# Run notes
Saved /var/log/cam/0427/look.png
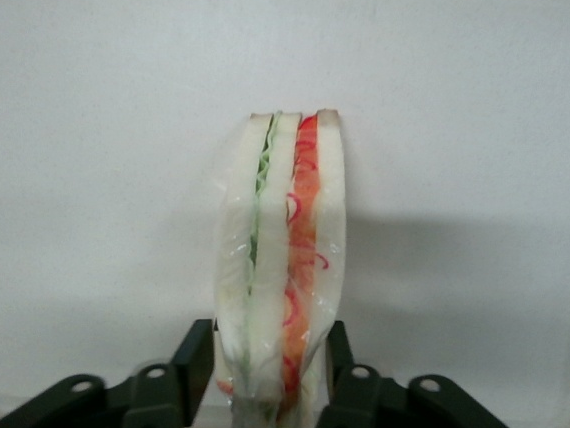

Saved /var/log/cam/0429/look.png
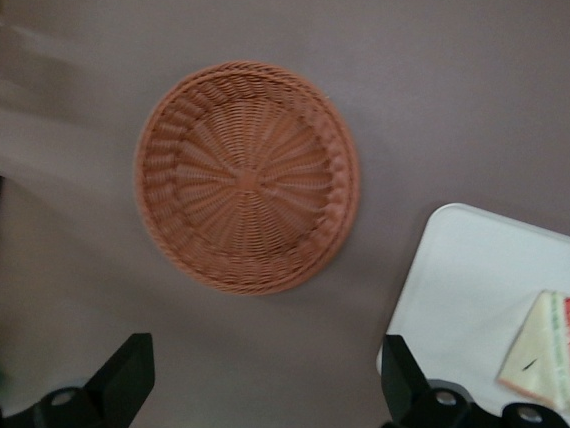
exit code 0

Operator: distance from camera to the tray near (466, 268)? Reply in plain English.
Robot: The camera is separated from the tray near (466, 268) by 50.3 centimetres.
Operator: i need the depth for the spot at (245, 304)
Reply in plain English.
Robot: The spot at (245, 304) has a depth from the camera of 57.1 centimetres.
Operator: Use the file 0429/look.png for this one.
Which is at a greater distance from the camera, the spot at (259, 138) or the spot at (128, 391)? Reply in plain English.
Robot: Comparing how far the spot at (259, 138) and the spot at (128, 391) are from the camera, the farther is the spot at (259, 138).
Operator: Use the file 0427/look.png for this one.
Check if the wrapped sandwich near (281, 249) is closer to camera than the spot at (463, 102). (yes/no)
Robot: yes
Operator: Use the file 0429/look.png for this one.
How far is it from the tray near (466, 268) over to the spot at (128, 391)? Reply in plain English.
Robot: The straight-line distance between the tray near (466, 268) and the spot at (128, 391) is 47.4 centimetres.
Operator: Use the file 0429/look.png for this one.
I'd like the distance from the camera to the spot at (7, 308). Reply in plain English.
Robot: The distance between the lens and the spot at (7, 308) is 64.9 centimetres.
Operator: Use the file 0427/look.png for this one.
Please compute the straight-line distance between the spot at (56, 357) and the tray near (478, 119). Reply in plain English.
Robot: A straight line from the spot at (56, 357) to the tray near (478, 119) would be 27.5 centimetres long.
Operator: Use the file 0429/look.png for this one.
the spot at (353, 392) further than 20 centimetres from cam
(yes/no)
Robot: yes
